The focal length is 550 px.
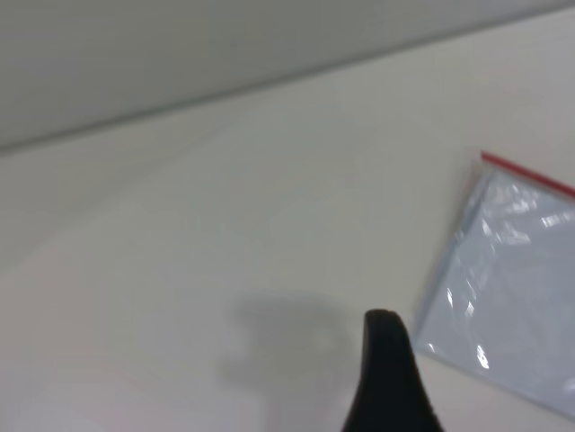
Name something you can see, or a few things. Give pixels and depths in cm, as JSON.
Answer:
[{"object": "bag", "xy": [513, 270], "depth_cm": 60.5}]

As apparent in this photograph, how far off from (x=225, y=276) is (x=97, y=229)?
0.160 m

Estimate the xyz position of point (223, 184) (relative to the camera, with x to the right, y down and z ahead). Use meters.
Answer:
(-0.082, -0.045, 0.643)

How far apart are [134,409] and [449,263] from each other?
37.9 cm

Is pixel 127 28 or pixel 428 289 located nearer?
pixel 127 28

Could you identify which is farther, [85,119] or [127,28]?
[85,119]

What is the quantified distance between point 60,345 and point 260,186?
284 millimetres

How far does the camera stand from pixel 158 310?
0.620 meters

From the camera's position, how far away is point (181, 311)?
619mm

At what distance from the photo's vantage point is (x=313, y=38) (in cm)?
58.9

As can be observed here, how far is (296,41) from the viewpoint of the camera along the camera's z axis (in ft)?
1.927

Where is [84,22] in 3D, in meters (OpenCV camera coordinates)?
(-0.177, -0.170, 0.472)

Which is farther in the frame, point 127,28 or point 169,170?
point 169,170

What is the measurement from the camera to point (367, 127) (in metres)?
0.646

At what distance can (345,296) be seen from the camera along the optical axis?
24.13 inches

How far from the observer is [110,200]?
646 millimetres

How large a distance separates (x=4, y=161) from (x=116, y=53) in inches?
9.44

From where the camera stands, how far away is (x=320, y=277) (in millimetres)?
618
